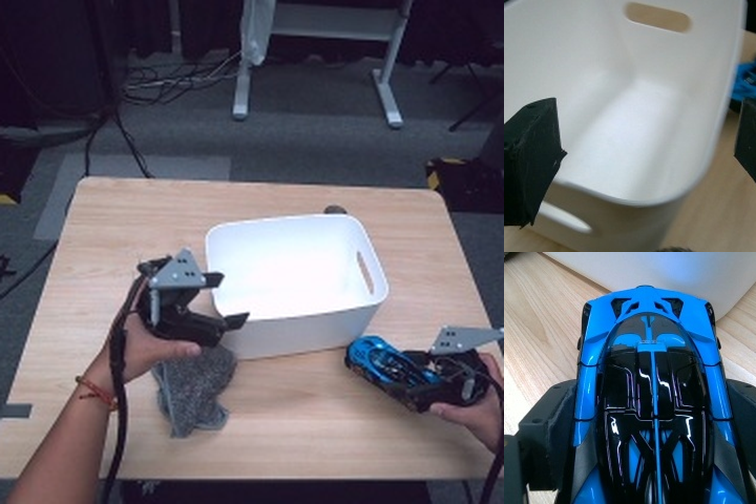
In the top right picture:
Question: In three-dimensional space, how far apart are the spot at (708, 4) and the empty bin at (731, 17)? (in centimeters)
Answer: Approximately 3.1 cm

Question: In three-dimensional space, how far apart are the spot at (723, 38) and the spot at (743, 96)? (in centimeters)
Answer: Approximately 7.1 cm

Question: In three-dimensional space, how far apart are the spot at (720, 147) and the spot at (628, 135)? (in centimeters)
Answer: Approximately 11.2 cm

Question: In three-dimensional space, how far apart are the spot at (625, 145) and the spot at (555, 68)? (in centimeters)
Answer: Approximately 12.7 cm

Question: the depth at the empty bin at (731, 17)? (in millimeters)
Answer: Approximately 283 mm

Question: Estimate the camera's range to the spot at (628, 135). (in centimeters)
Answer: Approximately 31.3 cm

